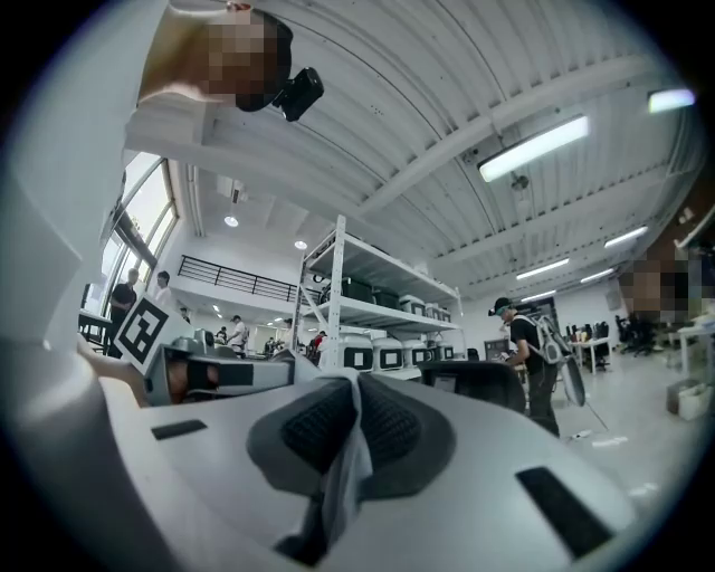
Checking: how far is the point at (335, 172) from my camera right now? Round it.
In camera coordinates, the point at (335, 172) has a depth of 1.6 m.

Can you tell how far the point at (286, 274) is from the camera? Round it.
The camera is separated from the point at (286, 274) by 6.7 m.

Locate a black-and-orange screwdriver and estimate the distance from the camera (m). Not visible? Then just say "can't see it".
can't see it

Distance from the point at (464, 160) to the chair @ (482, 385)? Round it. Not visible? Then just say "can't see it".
The vector from the chair @ (482, 385) to the point at (464, 160) has a length of 2.0 m.

